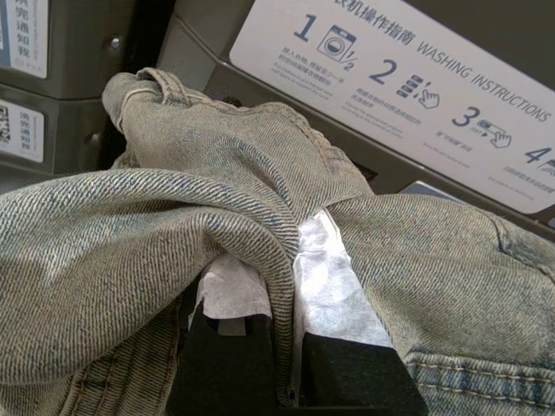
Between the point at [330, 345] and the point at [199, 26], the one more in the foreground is the point at [330, 345].
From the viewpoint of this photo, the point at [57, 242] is 9 centimeters away.
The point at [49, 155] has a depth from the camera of 46 centimeters.
